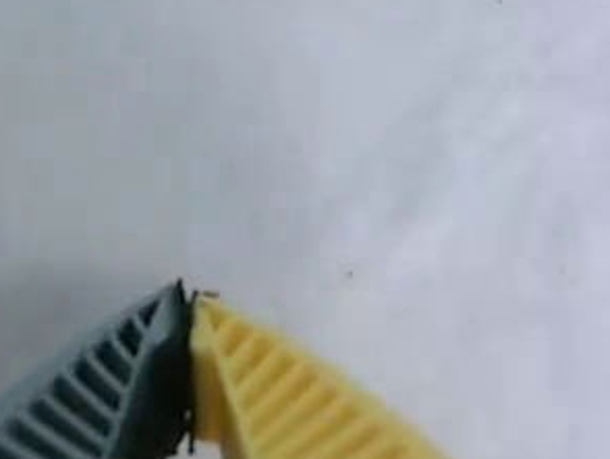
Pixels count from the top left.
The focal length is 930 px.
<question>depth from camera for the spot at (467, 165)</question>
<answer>around 13.8 cm</answer>
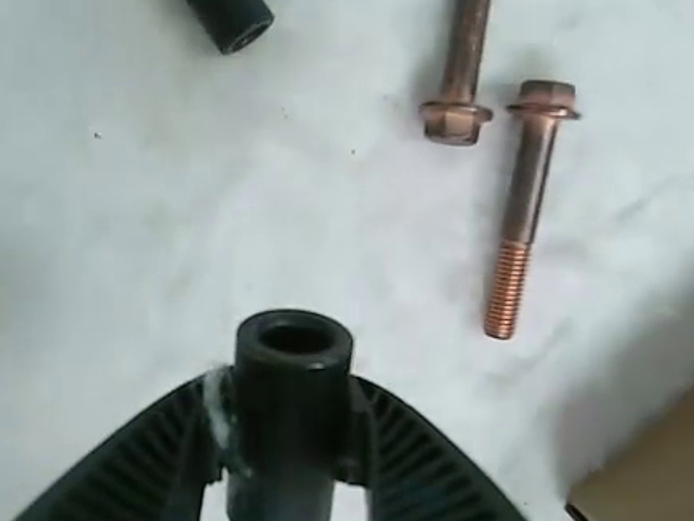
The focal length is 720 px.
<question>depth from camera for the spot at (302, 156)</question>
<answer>around 19.2 cm</answer>
